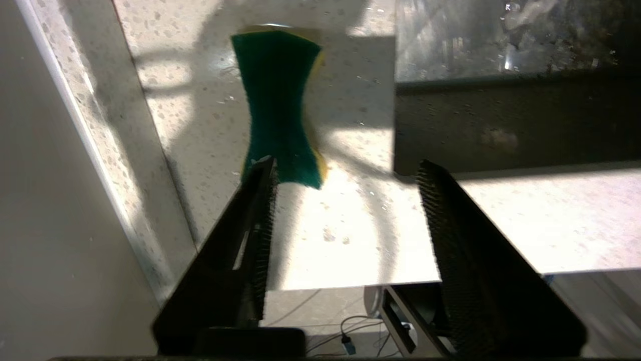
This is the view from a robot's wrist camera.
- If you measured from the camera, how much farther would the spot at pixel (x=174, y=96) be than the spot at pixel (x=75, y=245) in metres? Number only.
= 0.047
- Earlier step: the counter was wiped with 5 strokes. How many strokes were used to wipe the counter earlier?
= 5 strokes
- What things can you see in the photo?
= A sponge on a speckled countertop, a metal sink, two black gripper fingers, and some cables on the floor below.
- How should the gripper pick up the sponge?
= Close the fingers gently across its narrow middle, since it is soft and will squash, then lift it straight up.
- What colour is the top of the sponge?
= The top of the sponge is dark green.
